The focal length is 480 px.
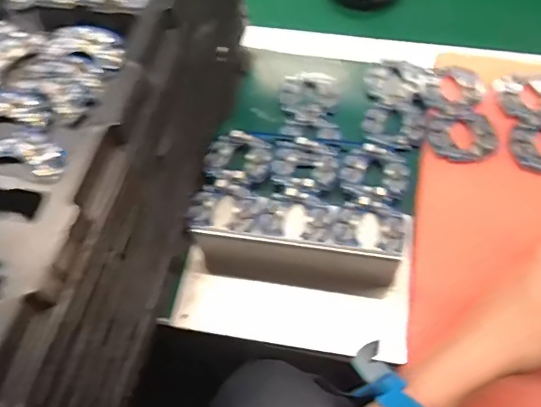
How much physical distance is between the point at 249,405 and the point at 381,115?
331mm

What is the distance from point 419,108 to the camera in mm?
518

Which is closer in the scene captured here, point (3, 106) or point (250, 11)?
point (3, 106)

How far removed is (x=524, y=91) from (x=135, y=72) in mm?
406

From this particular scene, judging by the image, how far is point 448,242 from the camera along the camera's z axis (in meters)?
0.43

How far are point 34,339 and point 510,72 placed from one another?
543 millimetres

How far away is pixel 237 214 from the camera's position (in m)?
0.46

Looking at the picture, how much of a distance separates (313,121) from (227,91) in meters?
0.10

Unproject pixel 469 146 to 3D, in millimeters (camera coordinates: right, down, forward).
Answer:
(200, -57, 476)

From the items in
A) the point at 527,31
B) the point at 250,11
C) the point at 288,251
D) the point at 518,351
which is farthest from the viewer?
the point at 250,11

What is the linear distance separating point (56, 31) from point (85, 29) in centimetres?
2.4

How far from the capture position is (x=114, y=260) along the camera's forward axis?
0.35 m

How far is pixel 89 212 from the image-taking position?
30.9 centimetres

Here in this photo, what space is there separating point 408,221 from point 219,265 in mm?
180

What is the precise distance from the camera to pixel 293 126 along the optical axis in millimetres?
535

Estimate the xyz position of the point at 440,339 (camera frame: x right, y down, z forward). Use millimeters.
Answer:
(131, 105, 364)

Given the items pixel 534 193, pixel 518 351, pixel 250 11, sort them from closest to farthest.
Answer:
pixel 518 351, pixel 534 193, pixel 250 11

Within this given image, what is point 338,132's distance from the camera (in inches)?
19.89

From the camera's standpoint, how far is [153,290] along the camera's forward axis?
41.8 cm

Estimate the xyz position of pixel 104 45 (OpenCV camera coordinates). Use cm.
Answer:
(-13.4, -12.7, 38.9)

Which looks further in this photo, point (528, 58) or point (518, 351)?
point (528, 58)

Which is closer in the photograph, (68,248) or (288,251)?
(68,248)

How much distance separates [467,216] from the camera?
1.462 feet
